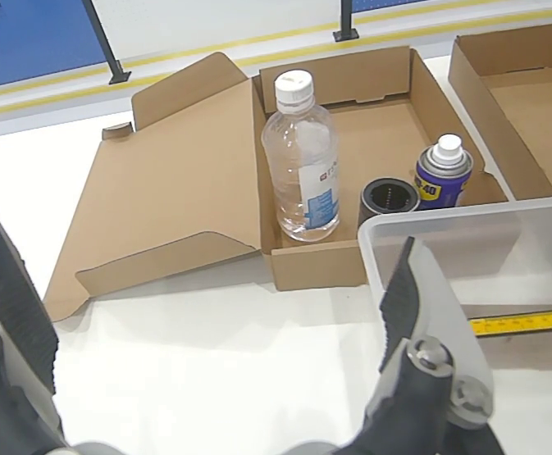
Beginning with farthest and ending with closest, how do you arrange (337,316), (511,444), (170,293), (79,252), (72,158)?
(72,158), (79,252), (170,293), (337,316), (511,444)

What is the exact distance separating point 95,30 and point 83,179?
227.5 centimetres

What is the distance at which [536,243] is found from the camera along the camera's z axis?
363 millimetres

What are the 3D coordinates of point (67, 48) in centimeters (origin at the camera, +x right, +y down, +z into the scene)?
(-138.1, -120.7, 238.5)

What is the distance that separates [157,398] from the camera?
0.348 meters

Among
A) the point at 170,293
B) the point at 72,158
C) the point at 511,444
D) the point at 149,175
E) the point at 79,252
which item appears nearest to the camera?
the point at 511,444

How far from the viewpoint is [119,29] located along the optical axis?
7.630 feet

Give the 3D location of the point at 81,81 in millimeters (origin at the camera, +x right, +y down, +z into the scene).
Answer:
(-1346, -1027, 2524)

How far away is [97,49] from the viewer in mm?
2409

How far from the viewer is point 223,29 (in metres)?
2.410

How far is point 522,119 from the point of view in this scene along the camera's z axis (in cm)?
53.4

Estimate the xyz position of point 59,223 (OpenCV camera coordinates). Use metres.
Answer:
(-0.298, -0.005, 0.502)

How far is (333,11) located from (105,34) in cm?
143.4

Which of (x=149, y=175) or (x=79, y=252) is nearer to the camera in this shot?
(x=79, y=252)

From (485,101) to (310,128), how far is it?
0.852 ft

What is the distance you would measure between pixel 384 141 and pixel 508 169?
0.457ft

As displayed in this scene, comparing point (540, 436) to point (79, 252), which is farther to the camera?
point (79, 252)

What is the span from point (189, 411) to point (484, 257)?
0.290 metres

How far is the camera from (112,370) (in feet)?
1.204

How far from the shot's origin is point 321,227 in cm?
42.2

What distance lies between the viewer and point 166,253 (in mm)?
362

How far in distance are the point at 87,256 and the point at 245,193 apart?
21.2cm

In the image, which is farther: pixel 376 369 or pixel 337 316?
pixel 337 316
